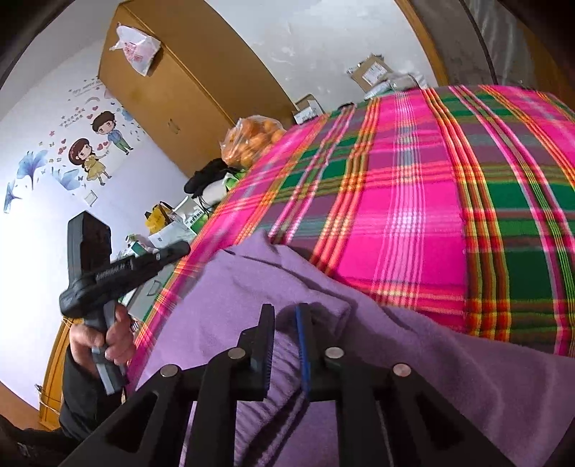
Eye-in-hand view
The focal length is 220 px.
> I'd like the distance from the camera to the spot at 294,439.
approx. 9.1 cm
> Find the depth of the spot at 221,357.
approx. 7.3 cm
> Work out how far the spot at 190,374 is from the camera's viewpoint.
approx. 6.8 cm
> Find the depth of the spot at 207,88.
approx. 82.3 cm
